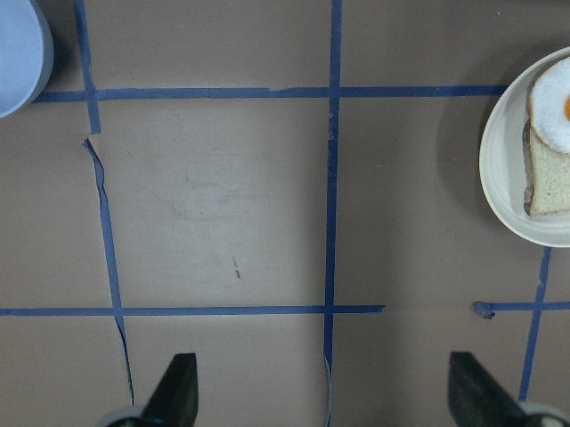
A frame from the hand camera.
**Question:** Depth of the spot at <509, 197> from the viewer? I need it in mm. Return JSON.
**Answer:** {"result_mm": 425}

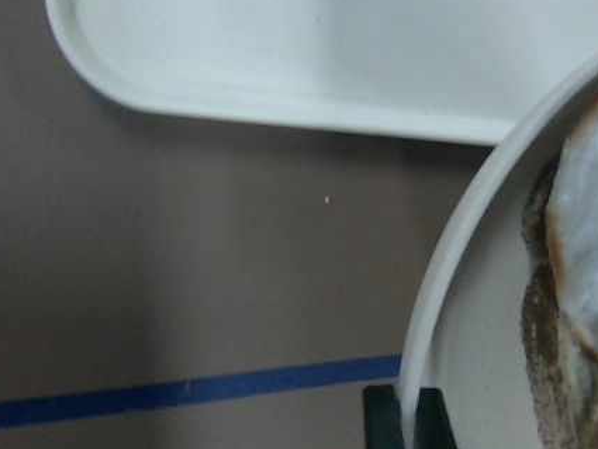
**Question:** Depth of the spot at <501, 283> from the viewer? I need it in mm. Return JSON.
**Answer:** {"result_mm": 204}

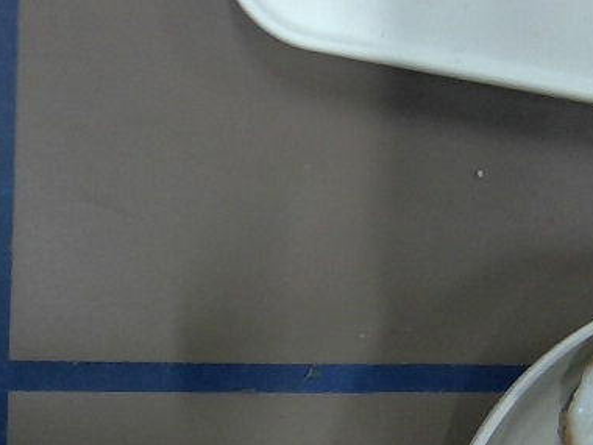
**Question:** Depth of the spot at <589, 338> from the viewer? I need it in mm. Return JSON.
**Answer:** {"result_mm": 228}

